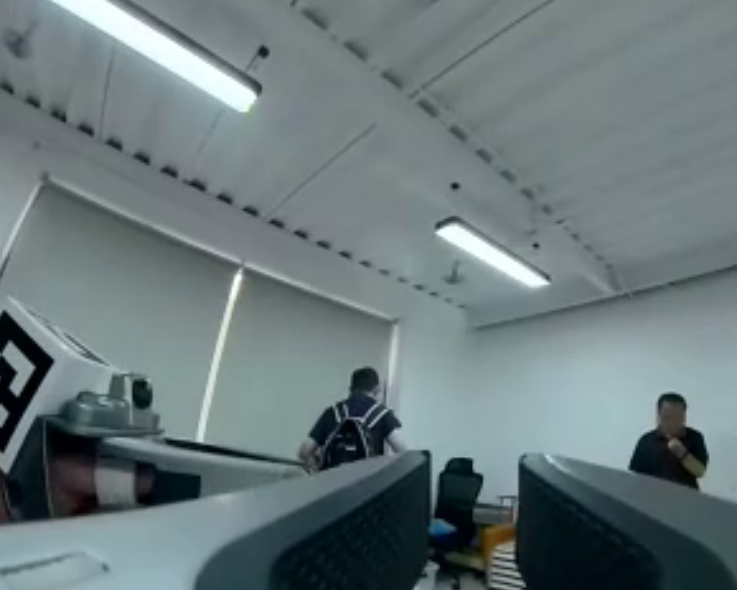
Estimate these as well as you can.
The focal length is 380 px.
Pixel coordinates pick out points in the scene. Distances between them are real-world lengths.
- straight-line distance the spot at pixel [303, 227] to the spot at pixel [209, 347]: 1.3 meters.
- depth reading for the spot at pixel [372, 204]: 2.9 meters.
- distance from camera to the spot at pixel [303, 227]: 3.4 meters.
